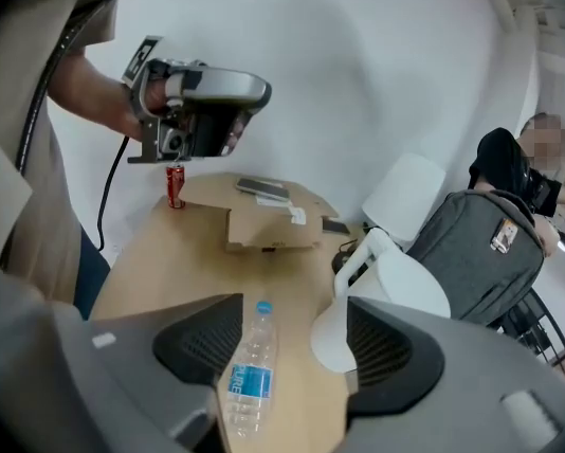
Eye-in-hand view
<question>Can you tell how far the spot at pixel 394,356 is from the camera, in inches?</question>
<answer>1.9</answer>
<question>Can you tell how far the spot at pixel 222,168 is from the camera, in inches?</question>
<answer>19.6</answer>
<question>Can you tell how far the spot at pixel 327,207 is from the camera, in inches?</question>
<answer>20.9</answer>
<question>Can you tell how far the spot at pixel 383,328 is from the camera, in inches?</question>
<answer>2.1</answer>
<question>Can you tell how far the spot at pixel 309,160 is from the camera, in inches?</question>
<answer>21.1</answer>
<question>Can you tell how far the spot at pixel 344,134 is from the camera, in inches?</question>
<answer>19.3</answer>
